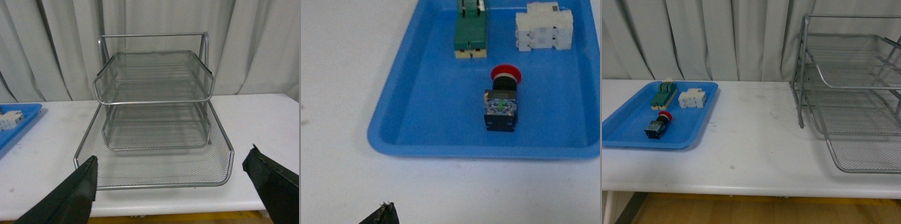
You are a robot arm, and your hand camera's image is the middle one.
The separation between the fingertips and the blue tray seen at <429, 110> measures 34.1 centimetres.
